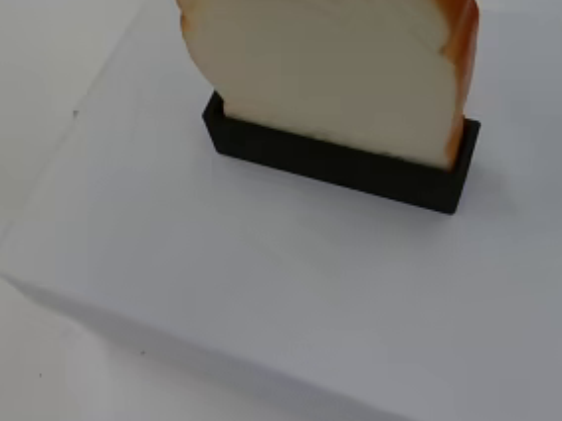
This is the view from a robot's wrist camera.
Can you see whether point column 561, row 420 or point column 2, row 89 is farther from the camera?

Point column 2, row 89

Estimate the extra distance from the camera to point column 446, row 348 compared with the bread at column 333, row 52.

3.3 cm

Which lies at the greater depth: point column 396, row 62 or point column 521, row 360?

Point column 521, row 360

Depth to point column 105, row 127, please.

31.9 cm

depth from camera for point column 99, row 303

27.5 cm

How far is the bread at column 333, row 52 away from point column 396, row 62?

2.3 cm

